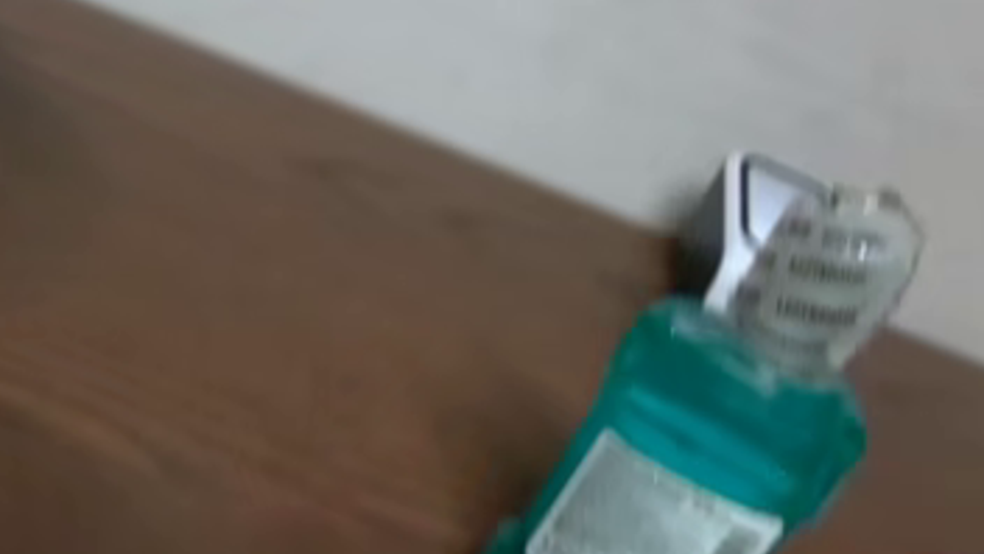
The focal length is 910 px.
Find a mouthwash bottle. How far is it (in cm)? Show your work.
Pixel: (717, 446)
Opposite edges: (611, 363), (822, 505)
Apparent span = √((822 - 611)² + (505 - 363)²) = 254 px
Actual span ≈ 7.1 cm
Distance from the camera = focal length · actual span / apparent span = 910 · 7.1 / 254 = 25.4 cm
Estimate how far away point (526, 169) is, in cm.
62.6
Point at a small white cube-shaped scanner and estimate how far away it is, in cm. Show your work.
Pixel: (761, 186)
Opposite edges: (679, 288), (786, 166)
Apparent span = √((786 - 679)² + (288 - 166)²) = 162 px
Actual span ≈ 10.2 cm
Distance from the camera = focal length · actual span / apparent span = 910 · 10.2 / 162 = 57.3 cm
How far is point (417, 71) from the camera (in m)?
0.590
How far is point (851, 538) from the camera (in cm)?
43.5
